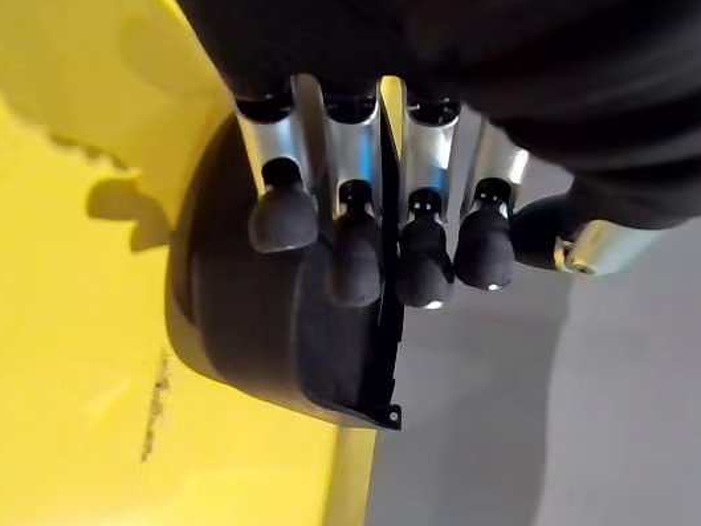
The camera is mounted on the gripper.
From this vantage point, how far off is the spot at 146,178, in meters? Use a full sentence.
From the viewpoint of this photo, the spot at 146,178 is 0.136 m away.
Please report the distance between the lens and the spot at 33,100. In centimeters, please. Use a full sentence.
The spot at 33,100 has a depth from the camera of 10.6 cm.
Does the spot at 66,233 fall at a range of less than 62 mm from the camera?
Nope
